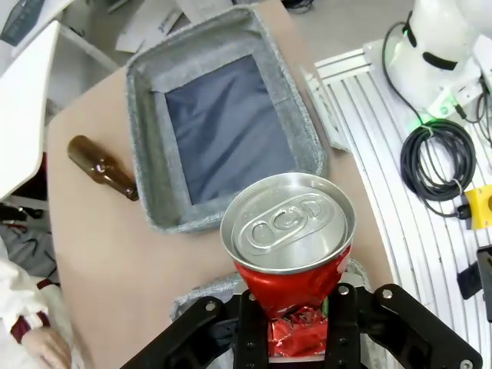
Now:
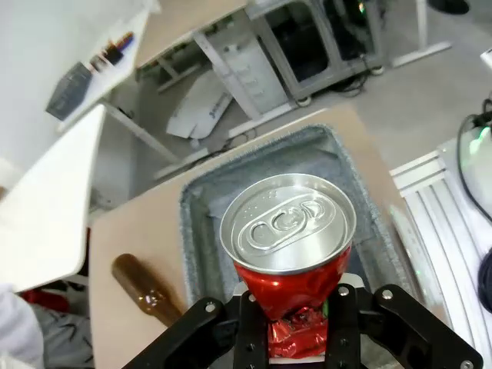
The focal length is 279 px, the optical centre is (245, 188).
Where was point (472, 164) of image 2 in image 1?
[395, 61]
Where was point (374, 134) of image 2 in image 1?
[320, 48]
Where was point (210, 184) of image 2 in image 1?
[152, 62]
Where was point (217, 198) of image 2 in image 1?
[159, 75]
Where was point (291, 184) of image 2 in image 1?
moved
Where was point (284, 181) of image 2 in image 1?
moved
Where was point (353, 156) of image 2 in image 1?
[277, 38]
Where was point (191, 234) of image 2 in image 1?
[134, 100]
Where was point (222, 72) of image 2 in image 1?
out of view
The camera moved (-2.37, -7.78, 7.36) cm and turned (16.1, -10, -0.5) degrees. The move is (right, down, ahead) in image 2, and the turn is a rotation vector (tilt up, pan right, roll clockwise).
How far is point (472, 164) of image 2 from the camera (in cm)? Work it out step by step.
Same point in image 1: (395, 61)
Lens distortion: too large to triangulate
Depth ≈ 36.9 cm
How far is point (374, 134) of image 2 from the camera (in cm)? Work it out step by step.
Same point in image 1: (320, 48)
Lens distortion: too large to triangulate
Depth ≈ 129.9 cm
